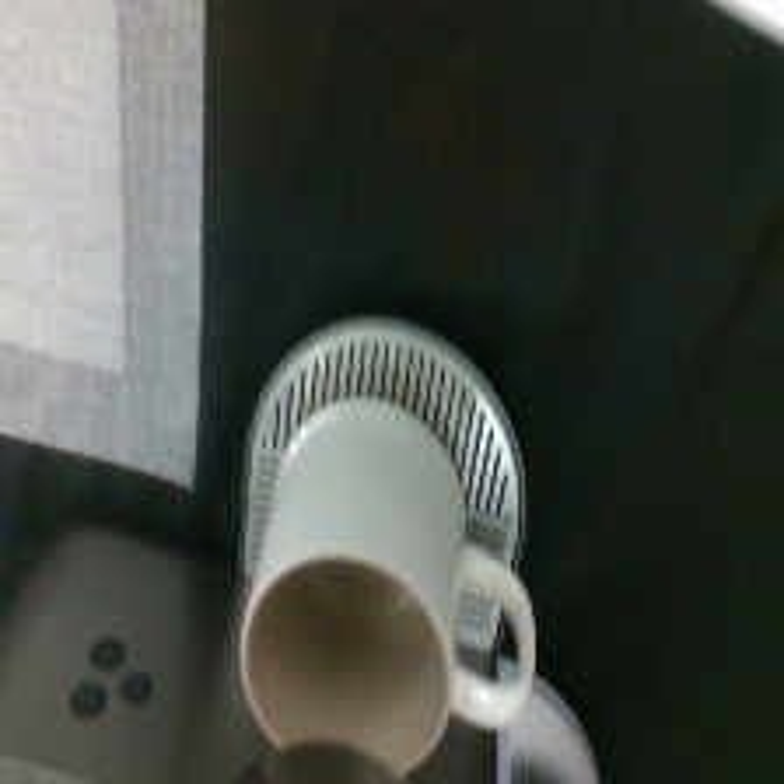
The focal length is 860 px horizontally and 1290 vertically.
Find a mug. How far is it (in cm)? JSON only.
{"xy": [348, 642], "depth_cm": 45.2}
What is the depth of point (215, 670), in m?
0.44
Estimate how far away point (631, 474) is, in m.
0.46
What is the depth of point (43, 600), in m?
0.45
